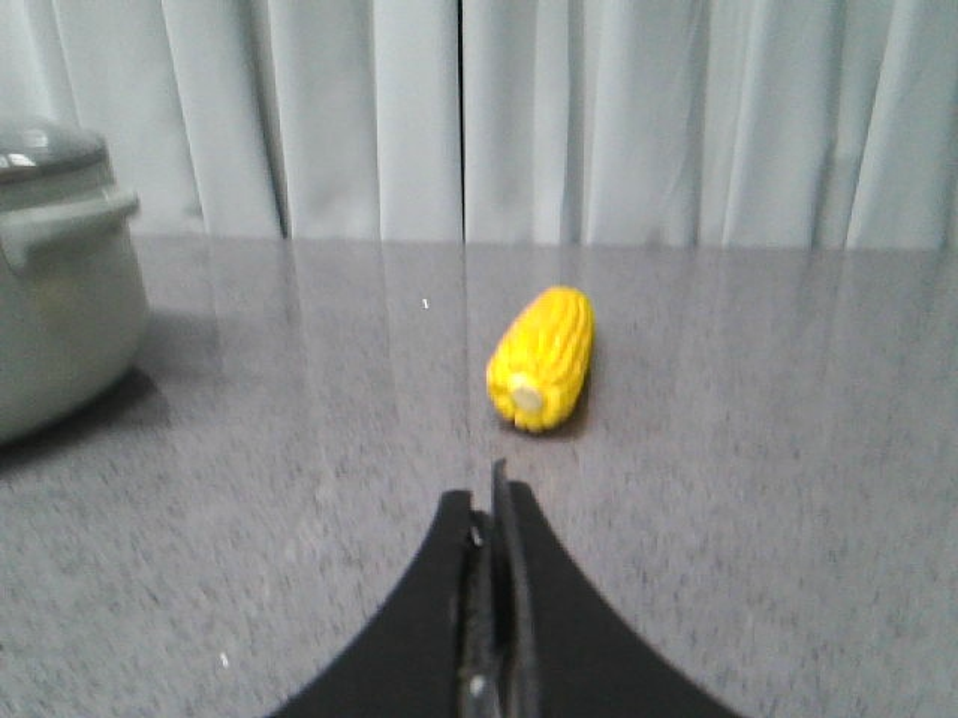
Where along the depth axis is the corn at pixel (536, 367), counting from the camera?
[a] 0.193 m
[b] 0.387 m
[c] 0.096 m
b

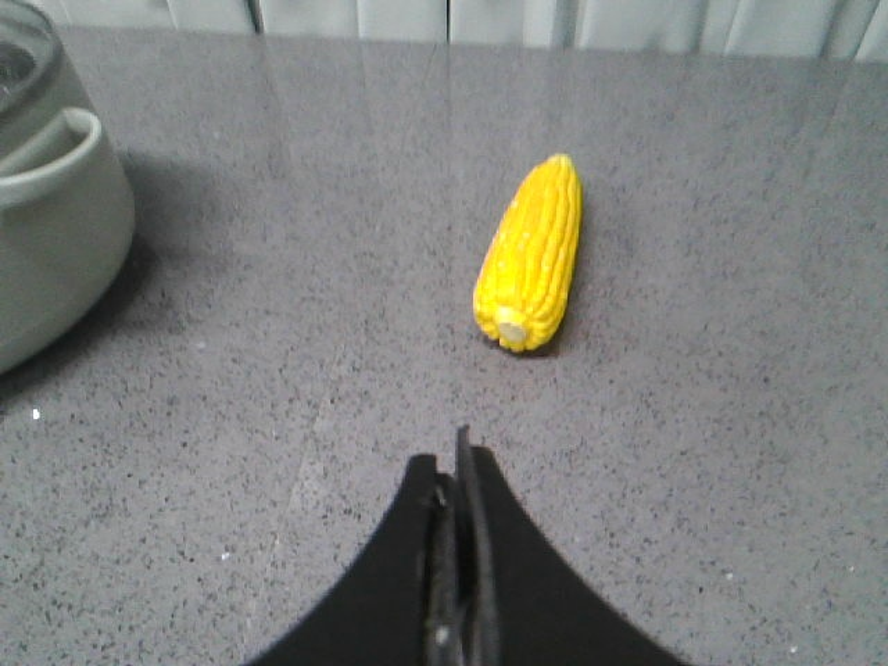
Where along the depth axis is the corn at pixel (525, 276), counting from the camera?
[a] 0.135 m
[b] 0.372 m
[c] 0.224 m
b

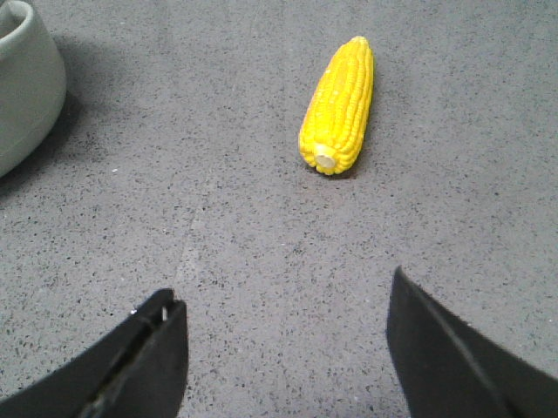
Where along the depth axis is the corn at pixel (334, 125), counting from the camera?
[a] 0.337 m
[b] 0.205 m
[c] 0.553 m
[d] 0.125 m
a

